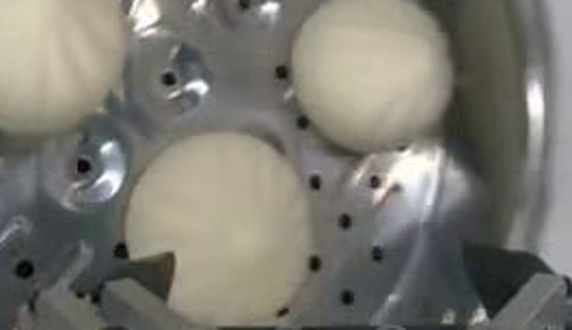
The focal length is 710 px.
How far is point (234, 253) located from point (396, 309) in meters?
0.111

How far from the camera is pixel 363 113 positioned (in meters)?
0.296

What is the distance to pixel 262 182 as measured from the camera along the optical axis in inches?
9.96

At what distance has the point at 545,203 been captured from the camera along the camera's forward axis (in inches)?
11.21

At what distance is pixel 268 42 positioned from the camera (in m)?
0.327

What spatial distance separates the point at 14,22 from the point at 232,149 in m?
0.085

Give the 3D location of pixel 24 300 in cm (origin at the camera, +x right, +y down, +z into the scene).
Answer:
(-9.8, 5.0, 27.2)

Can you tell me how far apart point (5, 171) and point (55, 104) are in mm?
44

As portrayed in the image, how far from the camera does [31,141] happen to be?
0.279 meters

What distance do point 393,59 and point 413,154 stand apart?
6.1 cm

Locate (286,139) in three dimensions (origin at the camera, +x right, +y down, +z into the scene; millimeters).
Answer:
(0, -12, 325)

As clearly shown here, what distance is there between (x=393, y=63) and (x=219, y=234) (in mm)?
104

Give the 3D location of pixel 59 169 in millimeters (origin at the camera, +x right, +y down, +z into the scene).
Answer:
(-90, 1, 283)

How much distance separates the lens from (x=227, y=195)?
0.246 metres

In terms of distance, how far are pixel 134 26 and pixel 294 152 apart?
90 mm

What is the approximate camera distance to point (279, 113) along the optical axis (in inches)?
12.80

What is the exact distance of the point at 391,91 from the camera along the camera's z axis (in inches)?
11.53

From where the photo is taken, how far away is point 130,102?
298mm
